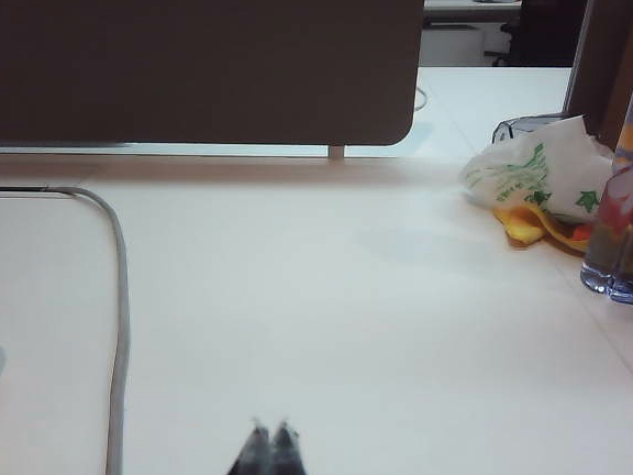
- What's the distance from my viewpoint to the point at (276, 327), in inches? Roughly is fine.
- 14 inches.
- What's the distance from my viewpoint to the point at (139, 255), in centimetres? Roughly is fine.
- 46 centimetres.
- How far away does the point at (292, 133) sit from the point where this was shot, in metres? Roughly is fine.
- 0.65 metres.
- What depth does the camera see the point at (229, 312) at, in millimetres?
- 382 millimetres.
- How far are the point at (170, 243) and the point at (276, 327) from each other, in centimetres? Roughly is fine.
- 17 centimetres.
